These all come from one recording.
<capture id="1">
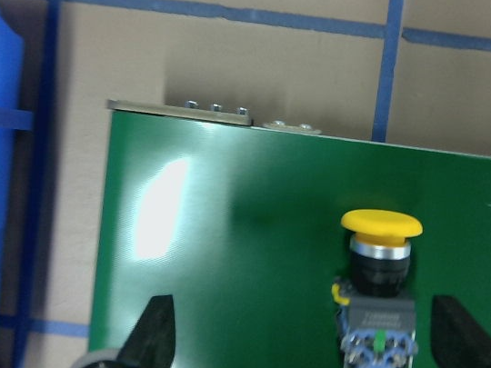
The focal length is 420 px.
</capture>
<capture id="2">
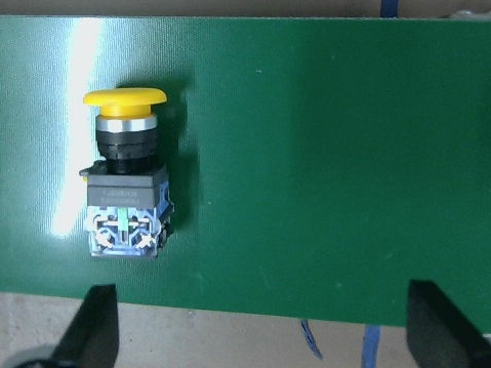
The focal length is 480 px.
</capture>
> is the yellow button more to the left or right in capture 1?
right
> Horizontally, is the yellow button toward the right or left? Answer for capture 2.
left
